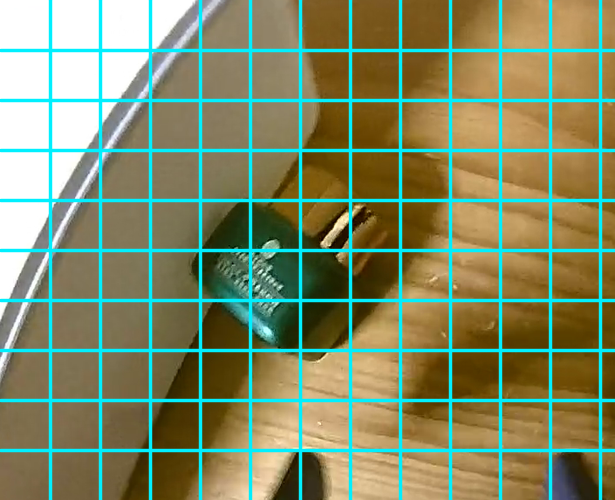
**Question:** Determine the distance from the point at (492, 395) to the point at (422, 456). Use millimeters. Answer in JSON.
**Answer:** {"estimate_mm": 27}

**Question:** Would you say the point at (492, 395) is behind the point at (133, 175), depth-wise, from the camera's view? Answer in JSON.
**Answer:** {"estimate": true}

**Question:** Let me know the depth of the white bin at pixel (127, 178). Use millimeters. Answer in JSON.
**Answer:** {"estimate_mm": 116}

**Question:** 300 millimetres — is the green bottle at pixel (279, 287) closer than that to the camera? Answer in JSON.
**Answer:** {"estimate": true}

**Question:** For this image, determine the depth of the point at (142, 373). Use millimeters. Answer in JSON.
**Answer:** {"estimate_mm": 153}

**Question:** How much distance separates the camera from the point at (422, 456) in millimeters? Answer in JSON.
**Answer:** {"estimate_mm": 143}

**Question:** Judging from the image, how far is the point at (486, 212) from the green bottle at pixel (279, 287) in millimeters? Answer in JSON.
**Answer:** {"estimate_mm": 68}

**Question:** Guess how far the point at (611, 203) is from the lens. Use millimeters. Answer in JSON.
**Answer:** {"estimate_mm": 147}

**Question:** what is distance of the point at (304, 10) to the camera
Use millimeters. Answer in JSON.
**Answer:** {"estimate_mm": 198}

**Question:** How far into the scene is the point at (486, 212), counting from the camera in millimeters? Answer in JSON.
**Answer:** {"estimate_mm": 157}

